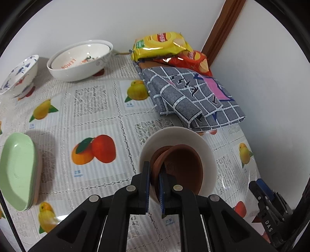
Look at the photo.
Question: What is the depth value of the big bowl @ <68, 64>? Answer in centimetres. Leave out the unit.
Answer: 25.3

Question: Looking at this photo, what's the depth of the surface at <97, 190>? Answer in centimetres. Leave out the unit.
Answer: 16.1

Question: How far away does the tilted brown bowl @ <182, 166> sit from the point where this was shot? Answer in centimetres. Leave out the unit.
Answer: 13.3

Question: How much is the distance from the white bowl @ <208, 153> to the big bowl @ <68, 64>? Answer in centimetres. Leave out the unit.
Answer: 44.1

Question: Tell me how much more distant the surface at <119, 145> is than the surface at <124, 225>. Answer in centimetres. Leave out the unit.
Answer: 15.9

Question: How far is the tilted brown bowl @ <182, 166> located from the surface at <180, 46>? Answer in centimetres. Leave out the unit.
Answer: 33.1

Question: Give the depth of the surface at <180, 46> relative to the camera. Answer in centimetres. Leave out the unit.
Answer: 27.3

Question: Distance from the surface at <189, 154> to the surface at <101, 216>? Answer in centimetres. Leave out the unit.
Answer: 10.4

